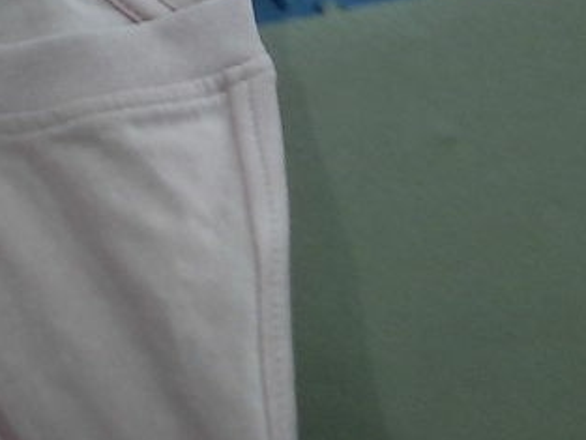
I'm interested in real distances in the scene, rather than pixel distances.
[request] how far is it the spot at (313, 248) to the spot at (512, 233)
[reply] Straight line: 0.047m.
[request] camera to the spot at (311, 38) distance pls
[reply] Maybe 0.210m.
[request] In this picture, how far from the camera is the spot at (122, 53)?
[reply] 0.195m, roughly.
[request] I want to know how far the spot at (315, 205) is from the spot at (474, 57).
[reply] It comes to 0.055m.
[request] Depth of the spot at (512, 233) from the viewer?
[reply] Close to 0.207m.
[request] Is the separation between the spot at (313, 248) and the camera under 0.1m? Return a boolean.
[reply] False
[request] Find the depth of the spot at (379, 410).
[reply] Maybe 0.192m.
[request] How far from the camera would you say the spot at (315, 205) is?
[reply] The camera is 0.200m from the spot at (315, 205).
